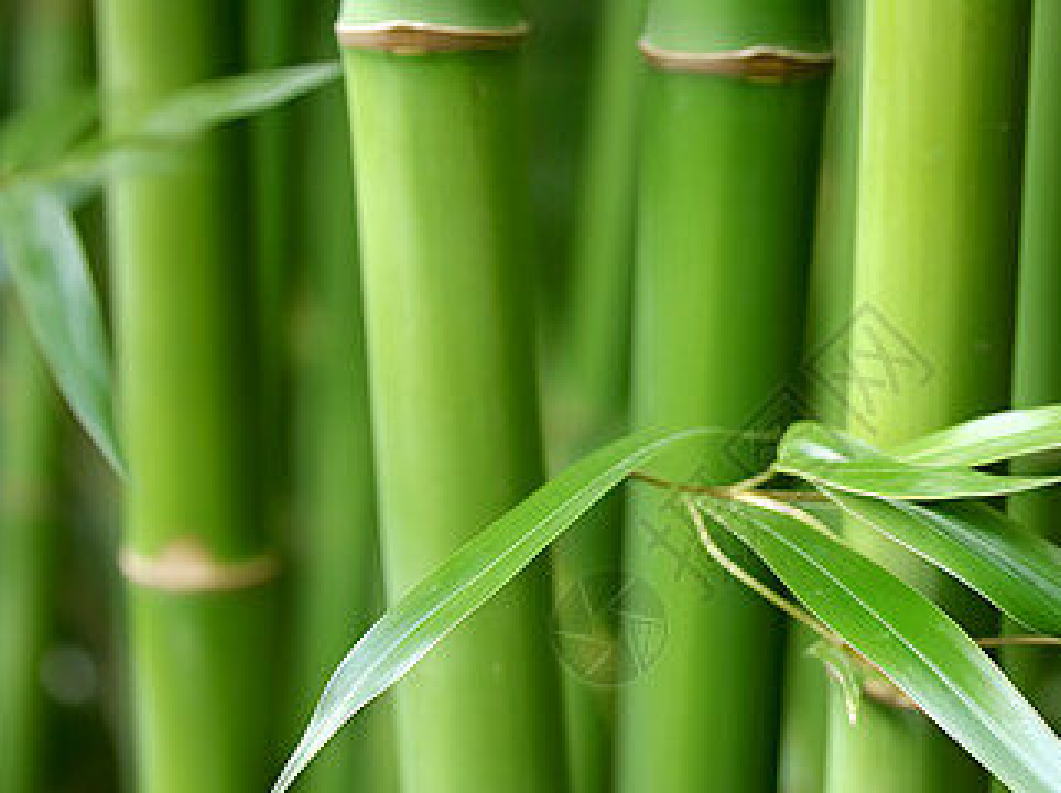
Along the depth axis, point (424, 239) lies beyond the green bamboo leaf seen at (956, 692) by 9.9 cm.
The depth of the bamboo joint ring seen at (428, 37) is 65.3 cm.
The camera's distance to point (464, 576) comes out to 60.5 cm.
The range from the camera to point (718, 209) is 69.4 cm.
The bamboo joint ring seen at (428, 37) and the green bamboo leaf seen at (956, 692) sit about 20.5 cm from each other.
In camera coordinates, point (666, 748) has a depth of 74.3 cm.
